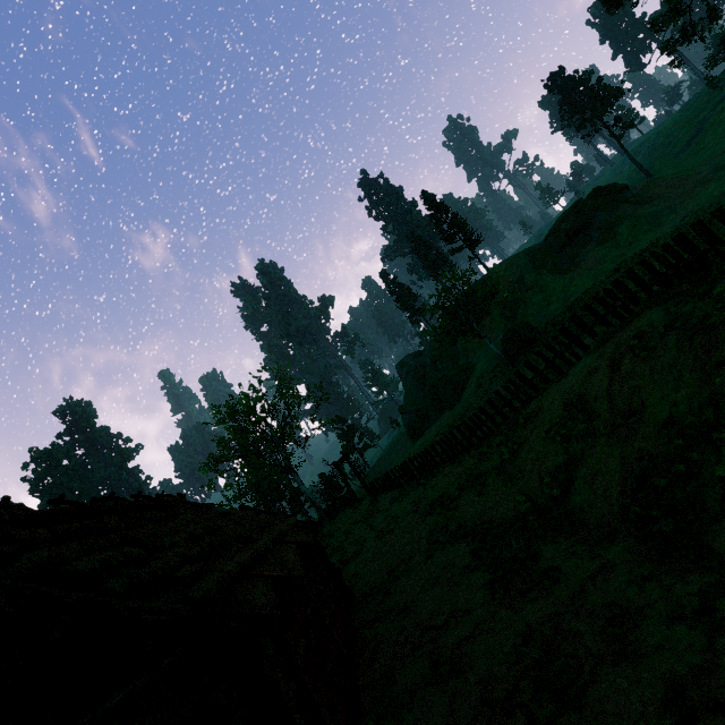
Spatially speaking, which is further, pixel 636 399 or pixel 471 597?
pixel 471 597

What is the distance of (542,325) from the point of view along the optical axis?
119 ft

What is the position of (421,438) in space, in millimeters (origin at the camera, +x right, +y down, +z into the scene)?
(7557, 9716, 46062)

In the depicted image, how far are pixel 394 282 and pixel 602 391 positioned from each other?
60563 millimetres

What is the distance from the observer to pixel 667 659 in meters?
4.57

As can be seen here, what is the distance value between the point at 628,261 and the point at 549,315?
794 cm

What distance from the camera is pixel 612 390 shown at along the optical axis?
9.17 meters

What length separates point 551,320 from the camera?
35.2 metres

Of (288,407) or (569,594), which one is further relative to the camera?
(288,407)

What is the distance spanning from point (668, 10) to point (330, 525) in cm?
4888

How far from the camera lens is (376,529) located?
20.6m

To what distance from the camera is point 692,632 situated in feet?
15.3

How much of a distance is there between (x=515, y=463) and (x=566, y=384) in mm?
3328

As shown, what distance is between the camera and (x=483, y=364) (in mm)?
42469

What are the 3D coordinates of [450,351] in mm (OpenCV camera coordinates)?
(13487, -1653, 55688)

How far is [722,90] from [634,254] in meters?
54.8

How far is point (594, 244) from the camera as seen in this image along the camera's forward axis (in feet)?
130

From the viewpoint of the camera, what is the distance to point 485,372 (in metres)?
39.2

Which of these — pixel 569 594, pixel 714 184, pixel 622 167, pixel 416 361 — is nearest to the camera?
pixel 569 594

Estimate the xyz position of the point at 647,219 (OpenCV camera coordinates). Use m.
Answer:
(27.19, -13.68, 34.59)

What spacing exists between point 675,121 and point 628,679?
3735 inches

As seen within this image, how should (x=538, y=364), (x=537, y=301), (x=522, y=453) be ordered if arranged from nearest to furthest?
(x=522, y=453) < (x=538, y=364) < (x=537, y=301)

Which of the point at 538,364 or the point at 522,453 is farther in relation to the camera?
the point at 538,364
